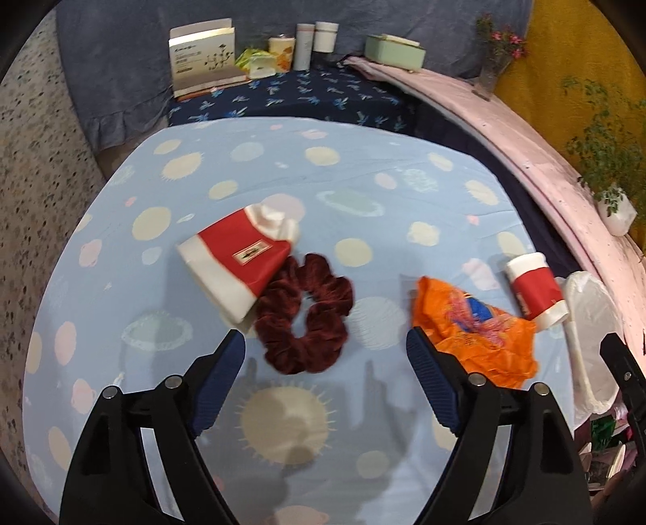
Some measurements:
Question: If you pull the orange plastic wrapper toward the centre of the photo, on which side of it are you, left or right?
[a] left
[b] right
Answer: [a]

Question: To drag the orange plastic wrapper toward the middle of the image, which side of it do you hold, right or left?
[a] left
[b] right
Answer: [a]

